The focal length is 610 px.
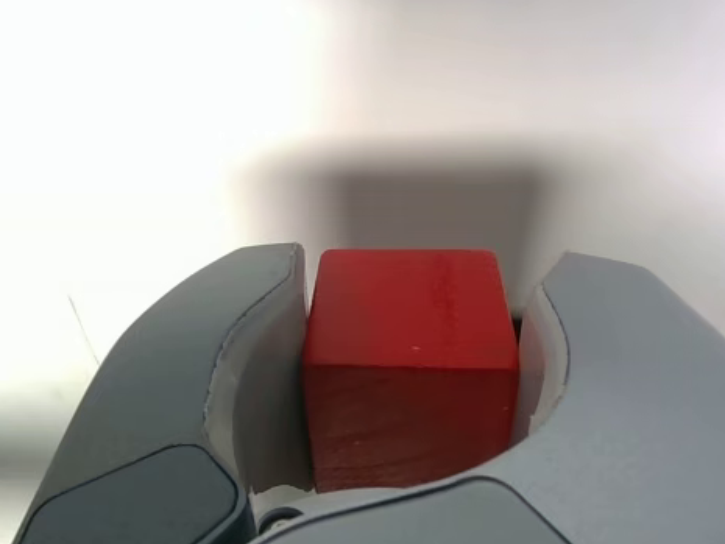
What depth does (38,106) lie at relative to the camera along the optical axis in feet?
0.550

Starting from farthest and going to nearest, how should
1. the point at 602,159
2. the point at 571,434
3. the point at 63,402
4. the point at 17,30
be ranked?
the point at 63,402
the point at 602,159
the point at 17,30
the point at 571,434

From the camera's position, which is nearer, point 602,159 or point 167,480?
point 167,480

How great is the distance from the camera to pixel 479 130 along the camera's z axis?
17.3 centimetres

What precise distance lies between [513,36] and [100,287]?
15.3cm

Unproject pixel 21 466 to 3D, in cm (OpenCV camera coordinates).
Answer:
(-16.5, 9.4, 27.4)

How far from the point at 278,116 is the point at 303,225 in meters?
0.036

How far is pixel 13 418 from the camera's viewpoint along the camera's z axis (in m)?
0.253

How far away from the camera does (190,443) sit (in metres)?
0.073

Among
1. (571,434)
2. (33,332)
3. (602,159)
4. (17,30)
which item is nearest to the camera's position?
(571,434)

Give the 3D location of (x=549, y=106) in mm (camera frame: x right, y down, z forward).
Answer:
(49, -44, 169)

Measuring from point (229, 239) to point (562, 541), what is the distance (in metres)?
0.155

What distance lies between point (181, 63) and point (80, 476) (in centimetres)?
12.3

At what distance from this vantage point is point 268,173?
180mm

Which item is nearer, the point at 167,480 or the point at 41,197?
the point at 167,480

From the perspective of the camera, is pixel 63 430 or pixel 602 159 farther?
pixel 63 430

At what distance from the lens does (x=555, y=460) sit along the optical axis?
64 millimetres

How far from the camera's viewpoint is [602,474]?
2.46 inches

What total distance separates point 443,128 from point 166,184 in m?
0.083

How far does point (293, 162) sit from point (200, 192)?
0.031 m

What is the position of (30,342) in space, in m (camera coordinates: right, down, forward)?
(-0.129, 0.027, 0.224)

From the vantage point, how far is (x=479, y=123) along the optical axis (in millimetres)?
171

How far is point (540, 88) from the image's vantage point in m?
0.166
